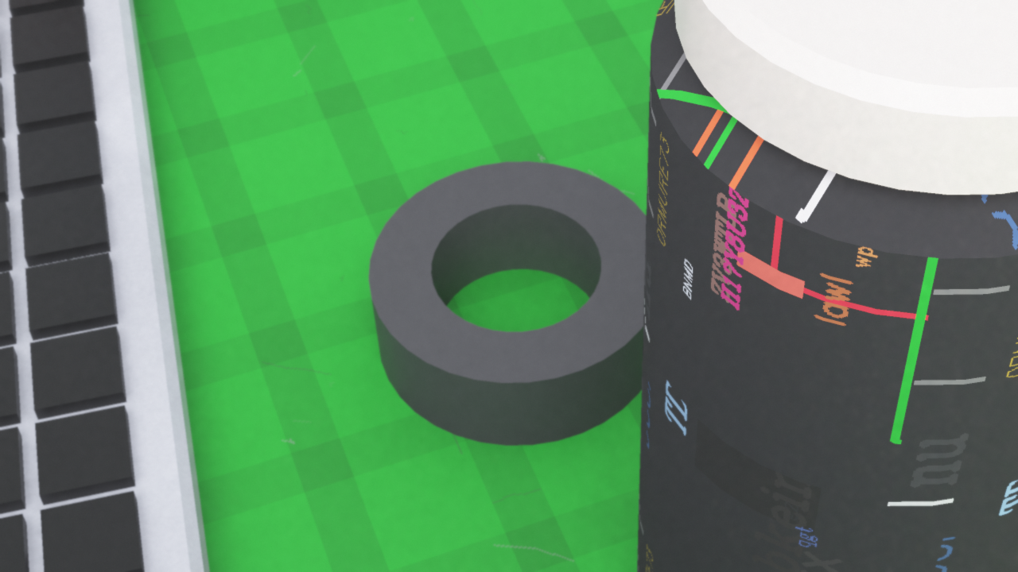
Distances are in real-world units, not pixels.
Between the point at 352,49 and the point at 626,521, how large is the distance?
0.14 m

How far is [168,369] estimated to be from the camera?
0.33 meters

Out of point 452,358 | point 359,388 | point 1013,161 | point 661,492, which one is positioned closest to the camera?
point 1013,161

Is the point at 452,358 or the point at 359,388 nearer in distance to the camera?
the point at 452,358

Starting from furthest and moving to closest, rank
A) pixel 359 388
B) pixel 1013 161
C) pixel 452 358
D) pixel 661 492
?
1. pixel 359 388
2. pixel 452 358
3. pixel 661 492
4. pixel 1013 161

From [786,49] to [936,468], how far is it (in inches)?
2.46

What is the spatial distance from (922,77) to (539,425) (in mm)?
160

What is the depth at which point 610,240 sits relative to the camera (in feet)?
1.10

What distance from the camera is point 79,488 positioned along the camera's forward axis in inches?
12.01

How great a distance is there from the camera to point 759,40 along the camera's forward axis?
7.13 inches

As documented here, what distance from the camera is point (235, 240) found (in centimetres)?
36.5

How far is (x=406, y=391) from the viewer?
1.090 feet

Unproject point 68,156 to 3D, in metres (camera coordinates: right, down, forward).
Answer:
(-0.089, -0.026, 0.359)

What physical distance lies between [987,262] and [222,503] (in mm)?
176

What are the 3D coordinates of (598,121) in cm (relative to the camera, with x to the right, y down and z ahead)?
(1.9, -3.6, 38.4)

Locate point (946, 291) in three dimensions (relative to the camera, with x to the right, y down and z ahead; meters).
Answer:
(0.047, 0.001, 0.190)

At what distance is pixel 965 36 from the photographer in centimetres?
17.8

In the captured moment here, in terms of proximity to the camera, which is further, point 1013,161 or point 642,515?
point 642,515

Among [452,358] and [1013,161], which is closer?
[1013,161]

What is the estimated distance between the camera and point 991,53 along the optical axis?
177 millimetres

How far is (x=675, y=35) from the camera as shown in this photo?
0.677 feet

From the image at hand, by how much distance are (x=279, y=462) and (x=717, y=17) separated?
0.552 ft
